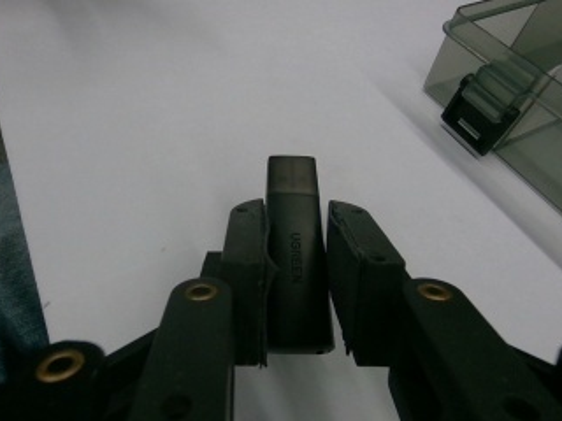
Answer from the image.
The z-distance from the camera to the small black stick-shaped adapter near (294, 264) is 3.6 in.
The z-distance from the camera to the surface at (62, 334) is 4.5 in.
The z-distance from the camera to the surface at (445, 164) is 6.7 in.
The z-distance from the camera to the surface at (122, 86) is 7.1 in.
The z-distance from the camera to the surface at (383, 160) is 6.6 in.
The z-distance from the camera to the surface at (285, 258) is 3.6 in.
